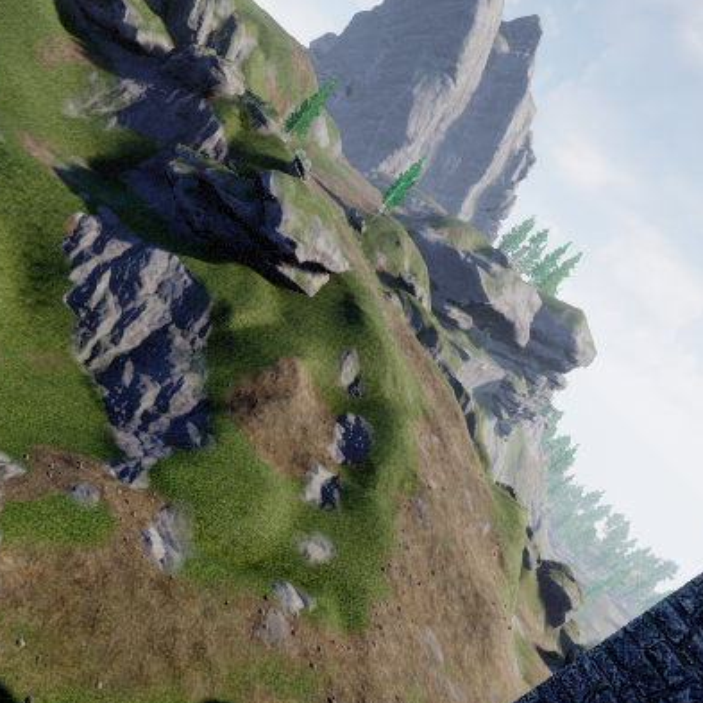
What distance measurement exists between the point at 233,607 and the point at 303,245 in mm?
29957

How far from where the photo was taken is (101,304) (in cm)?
3875

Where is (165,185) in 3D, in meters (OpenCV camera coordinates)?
(-17.28, -15.26, 51.62)

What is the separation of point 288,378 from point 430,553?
15.2 m

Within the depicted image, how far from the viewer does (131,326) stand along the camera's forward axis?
39060 mm

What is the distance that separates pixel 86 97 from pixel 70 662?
179 ft

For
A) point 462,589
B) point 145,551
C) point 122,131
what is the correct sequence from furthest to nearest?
1. point 122,131
2. point 462,589
3. point 145,551

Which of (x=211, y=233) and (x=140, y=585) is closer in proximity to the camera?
(x=140, y=585)

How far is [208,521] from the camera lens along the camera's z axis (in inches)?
1077

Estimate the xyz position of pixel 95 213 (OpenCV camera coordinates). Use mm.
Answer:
(-19777, -10609, 42268)

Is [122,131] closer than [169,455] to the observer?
No

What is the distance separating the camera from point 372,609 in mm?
29690

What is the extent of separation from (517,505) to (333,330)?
23.2 metres

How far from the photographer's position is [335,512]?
34745 mm

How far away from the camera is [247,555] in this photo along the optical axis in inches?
1096

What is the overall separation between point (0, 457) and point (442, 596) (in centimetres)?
2624

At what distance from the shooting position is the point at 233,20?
70.2 m

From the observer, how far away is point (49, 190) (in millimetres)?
40509

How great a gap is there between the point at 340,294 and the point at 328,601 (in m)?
30.5

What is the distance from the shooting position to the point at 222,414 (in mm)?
35787

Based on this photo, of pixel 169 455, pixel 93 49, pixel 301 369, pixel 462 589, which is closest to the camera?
pixel 169 455

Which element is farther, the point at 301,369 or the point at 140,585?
the point at 301,369

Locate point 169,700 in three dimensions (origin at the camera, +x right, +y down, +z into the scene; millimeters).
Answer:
(-6008, 11515, 17512)
